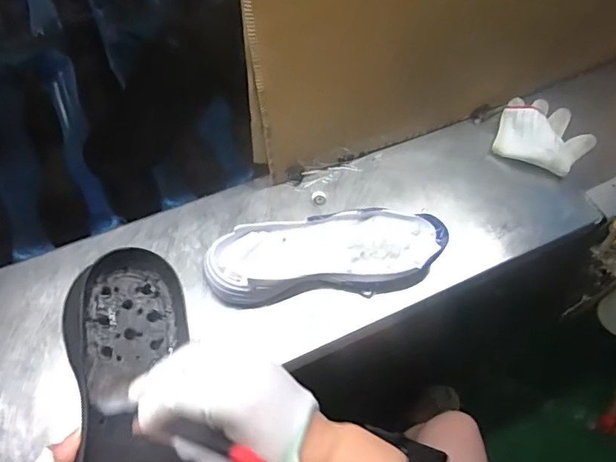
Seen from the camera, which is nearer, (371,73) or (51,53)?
(371,73)

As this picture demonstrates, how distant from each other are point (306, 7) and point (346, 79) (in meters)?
0.118

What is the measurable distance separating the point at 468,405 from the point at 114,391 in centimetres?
103.4

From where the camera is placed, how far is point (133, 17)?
855 millimetres

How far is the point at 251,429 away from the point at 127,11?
801 mm

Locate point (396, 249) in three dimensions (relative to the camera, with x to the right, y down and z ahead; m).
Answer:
(0.106, 0.022, 0.577)

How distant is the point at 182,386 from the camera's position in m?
0.310

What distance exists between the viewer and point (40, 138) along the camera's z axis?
0.779m

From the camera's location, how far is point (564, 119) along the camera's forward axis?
2.275 ft

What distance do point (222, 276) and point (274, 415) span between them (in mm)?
256

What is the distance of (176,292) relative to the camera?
42.5cm

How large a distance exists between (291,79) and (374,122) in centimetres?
13.6

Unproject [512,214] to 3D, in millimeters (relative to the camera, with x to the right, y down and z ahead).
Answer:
(272, -22, 640)

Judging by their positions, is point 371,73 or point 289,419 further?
point 371,73

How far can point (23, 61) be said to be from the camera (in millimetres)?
776

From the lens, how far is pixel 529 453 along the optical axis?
3.661ft

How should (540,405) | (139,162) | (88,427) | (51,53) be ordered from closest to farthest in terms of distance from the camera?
(88,427) → (139,162) → (51,53) → (540,405)

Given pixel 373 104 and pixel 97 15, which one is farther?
pixel 97 15

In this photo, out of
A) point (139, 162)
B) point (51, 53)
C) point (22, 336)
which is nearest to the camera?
point (22, 336)

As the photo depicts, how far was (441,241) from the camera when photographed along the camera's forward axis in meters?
0.572

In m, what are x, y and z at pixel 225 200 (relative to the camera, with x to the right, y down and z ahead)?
(-0.106, -0.039, 0.632)

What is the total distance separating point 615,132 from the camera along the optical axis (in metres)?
0.716

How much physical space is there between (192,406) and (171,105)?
1.573ft
